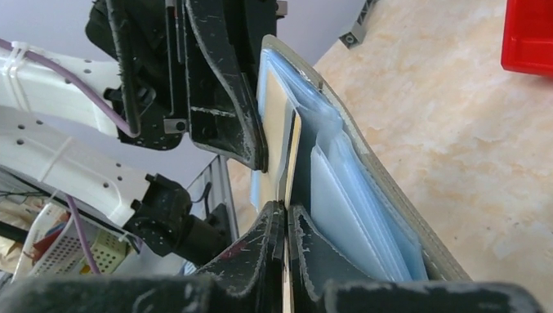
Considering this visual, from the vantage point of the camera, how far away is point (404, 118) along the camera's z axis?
41.1cm

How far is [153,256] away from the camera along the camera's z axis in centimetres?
76.3

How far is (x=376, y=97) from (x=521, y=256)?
294 mm

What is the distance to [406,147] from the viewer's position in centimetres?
38.1

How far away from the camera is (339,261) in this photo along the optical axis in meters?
0.083

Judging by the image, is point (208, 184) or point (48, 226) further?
point (48, 226)

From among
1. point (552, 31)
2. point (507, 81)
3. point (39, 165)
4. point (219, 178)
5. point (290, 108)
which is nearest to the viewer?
point (290, 108)

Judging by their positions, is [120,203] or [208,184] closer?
[120,203]

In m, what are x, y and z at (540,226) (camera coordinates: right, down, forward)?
(0.184, 0.049, 0.234)

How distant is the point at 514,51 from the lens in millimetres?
290

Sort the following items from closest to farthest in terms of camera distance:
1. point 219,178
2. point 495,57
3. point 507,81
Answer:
point 507,81 < point 495,57 < point 219,178

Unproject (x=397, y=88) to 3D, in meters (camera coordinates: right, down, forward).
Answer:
(0.160, -0.089, 0.458)

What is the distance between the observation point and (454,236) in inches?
10.94

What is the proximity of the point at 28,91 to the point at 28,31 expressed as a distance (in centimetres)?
40.3

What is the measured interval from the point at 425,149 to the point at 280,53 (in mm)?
257

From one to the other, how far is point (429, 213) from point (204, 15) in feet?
0.804

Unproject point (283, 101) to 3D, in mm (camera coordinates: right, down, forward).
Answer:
(3, -22, 141)

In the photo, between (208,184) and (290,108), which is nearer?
(290,108)

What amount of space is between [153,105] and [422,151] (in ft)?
0.873

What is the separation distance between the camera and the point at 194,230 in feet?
1.706

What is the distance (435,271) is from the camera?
3.58 inches

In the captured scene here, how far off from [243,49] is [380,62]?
0.364m

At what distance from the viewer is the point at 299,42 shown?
740 mm
